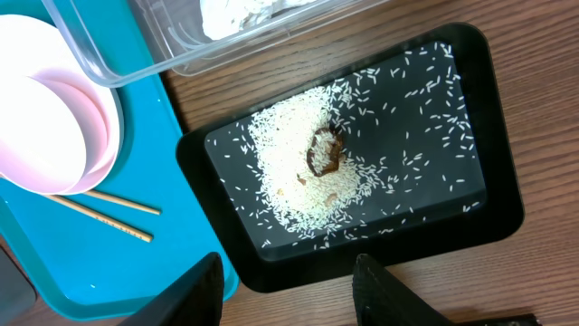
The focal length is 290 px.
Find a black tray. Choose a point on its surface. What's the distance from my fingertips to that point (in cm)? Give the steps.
Where the fingertips would meet: at (286, 269), depth ≈ 9.5 cm
Black tray: at (280, 266), depth ≈ 33.6 cm
Ahead = object depth − fingertip depth = 33.6 − 9.5 = 24.1 cm
Right of the fingertips ≈ -0.7 cm
Down from the fingertips ≈ 8.5 cm
Straight-line distance = √(ahead² + right² + down²) = √(24.1² + (-0.7)² + 8.5²) = 25.6 cm
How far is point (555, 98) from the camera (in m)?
0.247
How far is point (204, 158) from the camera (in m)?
0.309
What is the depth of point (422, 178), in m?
0.285
